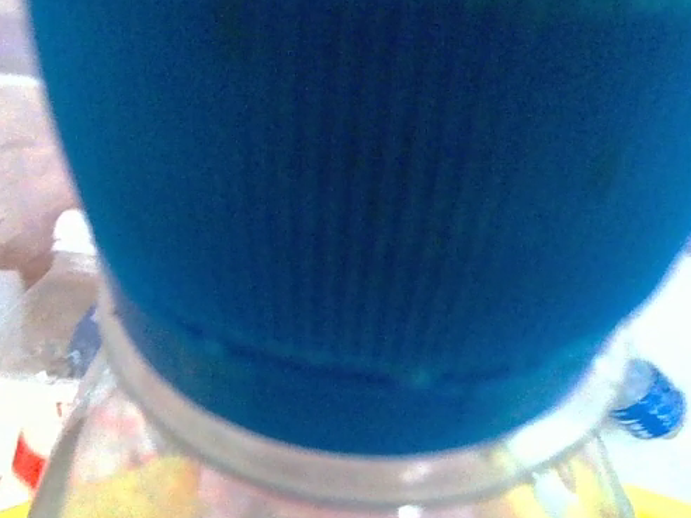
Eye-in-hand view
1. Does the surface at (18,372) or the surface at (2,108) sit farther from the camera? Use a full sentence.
Depth comparison of the surface at (18,372) and the surface at (2,108): the farther is the surface at (18,372).
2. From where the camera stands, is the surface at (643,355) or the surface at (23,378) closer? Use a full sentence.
The surface at (643,355) and the surface at (23,378) differ in depth, and the closer of them is the surface at (23,378).
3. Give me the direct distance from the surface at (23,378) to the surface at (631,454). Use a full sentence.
As the crow flies, the surface at (23,378) to the surface at (631,454) is 0.549 metres.
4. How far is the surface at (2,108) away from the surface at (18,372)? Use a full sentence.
The surface at (18,372) lies at a distance from the surface at (2,108) of about 0.105 metres.
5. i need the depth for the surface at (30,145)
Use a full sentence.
In this image, the depth of the surface at (30,145) is roughly 0.189 metres.
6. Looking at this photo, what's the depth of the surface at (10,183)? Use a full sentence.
Seen from the camera, the surface at (10,183) lies at a depth of 0.206 metres.
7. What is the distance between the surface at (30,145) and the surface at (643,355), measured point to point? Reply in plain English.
Straight-line distance, the surface at (30,145) to the surface at (643,355): 0.608 metres.
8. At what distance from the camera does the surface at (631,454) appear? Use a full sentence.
The picture puts the surface at (631,454) at a depth of 0.545 metres.
